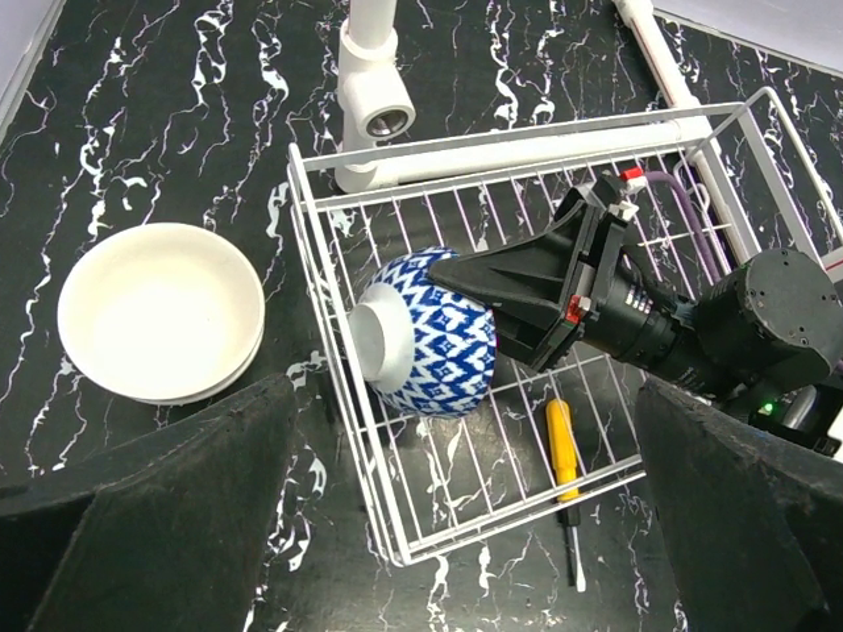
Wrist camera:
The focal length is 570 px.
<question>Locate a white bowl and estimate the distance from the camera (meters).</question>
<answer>[162, 310], 0.392 metres</answer>
